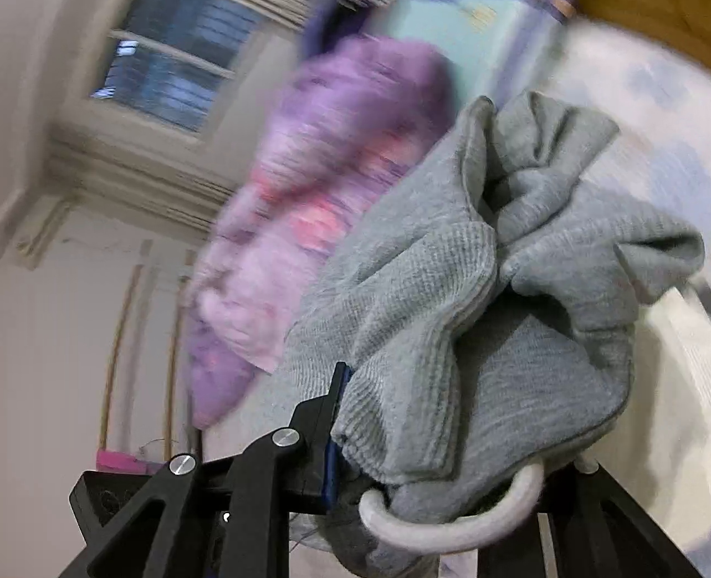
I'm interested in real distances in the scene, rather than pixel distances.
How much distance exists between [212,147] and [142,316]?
1.721 m

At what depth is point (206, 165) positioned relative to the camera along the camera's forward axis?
9.969 ft

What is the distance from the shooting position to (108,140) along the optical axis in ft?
8.290

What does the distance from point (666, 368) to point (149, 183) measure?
3.834m

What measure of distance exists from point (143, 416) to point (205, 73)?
2970mm

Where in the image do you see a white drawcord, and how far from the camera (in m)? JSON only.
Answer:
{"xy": [458, 528], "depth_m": 0.056}

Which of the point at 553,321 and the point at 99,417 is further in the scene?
the point at 99,417

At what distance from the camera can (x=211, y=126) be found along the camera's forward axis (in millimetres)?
2747

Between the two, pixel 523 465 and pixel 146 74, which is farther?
pixel 146 74

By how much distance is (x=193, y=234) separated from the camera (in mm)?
3492

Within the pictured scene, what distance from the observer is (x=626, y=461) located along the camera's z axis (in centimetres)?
22.0

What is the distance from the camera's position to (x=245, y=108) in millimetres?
2675

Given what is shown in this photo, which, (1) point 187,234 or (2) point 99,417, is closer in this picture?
(2) point 99,417

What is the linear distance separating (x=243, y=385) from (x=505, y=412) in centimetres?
115.4

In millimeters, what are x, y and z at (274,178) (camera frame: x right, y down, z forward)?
(-155, -206, 605)

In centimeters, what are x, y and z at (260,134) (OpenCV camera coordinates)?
(-90.7, -143.8, 288.5)

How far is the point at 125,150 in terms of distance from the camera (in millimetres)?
2606

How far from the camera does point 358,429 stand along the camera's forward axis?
0.075 m
